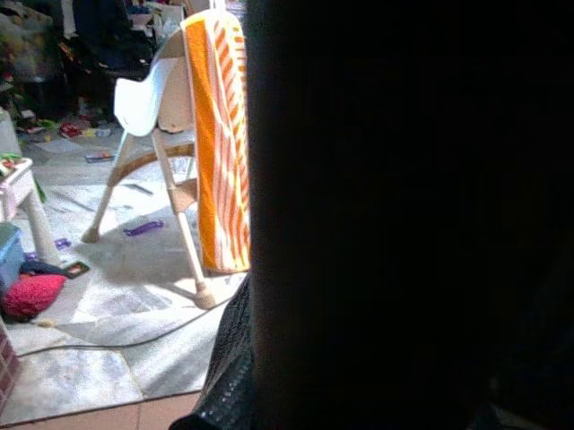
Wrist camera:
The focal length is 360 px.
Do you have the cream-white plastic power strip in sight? no
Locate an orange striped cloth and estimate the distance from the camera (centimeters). 214,142, 112.2 centimeters
